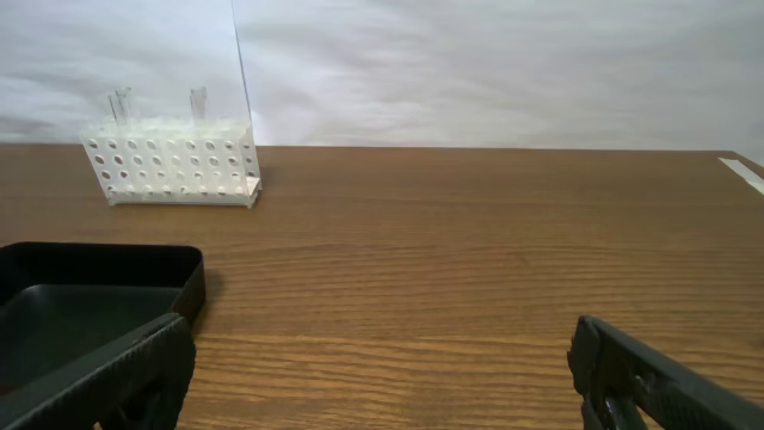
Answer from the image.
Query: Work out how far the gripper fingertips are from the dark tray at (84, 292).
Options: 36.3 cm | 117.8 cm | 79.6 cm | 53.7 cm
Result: 36.3 cm
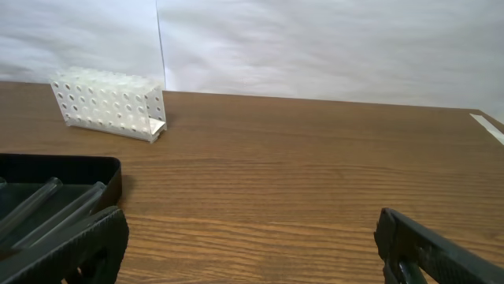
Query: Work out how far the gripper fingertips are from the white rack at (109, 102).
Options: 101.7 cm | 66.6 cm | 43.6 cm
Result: 43.6 cm
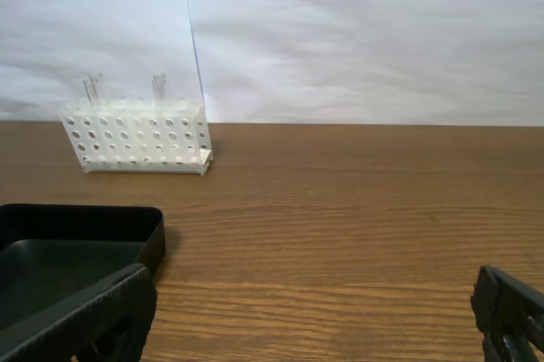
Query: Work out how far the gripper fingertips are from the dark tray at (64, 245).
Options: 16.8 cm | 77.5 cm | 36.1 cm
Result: 36.1 cm
